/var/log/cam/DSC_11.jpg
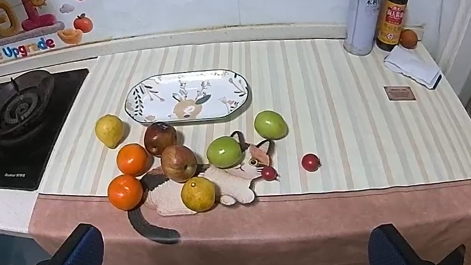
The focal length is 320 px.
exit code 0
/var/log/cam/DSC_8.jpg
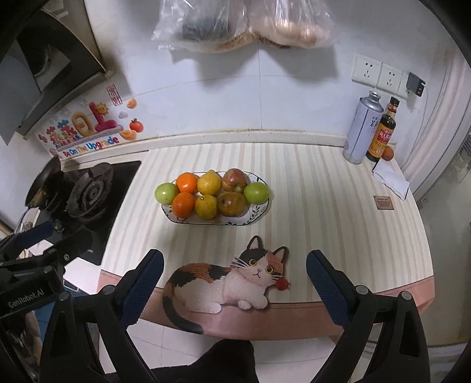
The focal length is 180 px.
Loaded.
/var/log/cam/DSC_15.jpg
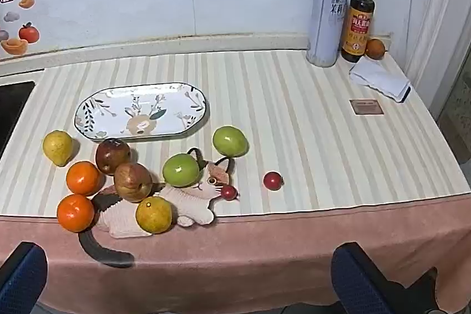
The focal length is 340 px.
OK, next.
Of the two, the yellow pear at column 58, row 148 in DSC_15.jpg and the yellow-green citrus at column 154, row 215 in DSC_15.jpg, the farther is the yellow pear.
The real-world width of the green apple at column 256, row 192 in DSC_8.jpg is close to 2.3 inches.
